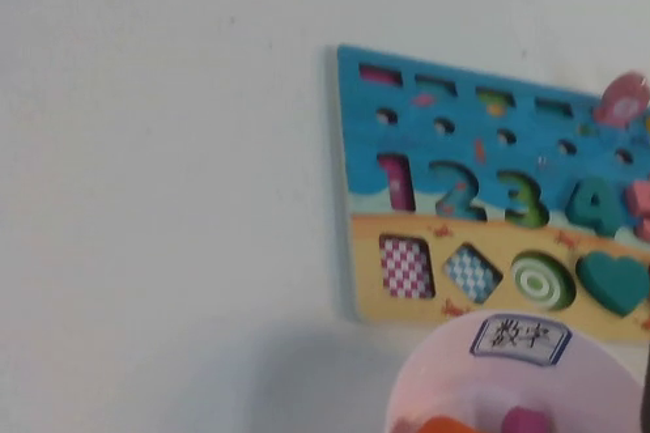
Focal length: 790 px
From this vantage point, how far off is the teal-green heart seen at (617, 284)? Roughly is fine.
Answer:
It's roughly 39 cm from the lens.
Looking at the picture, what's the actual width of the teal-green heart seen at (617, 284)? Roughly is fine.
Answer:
It's about 3 cm across.
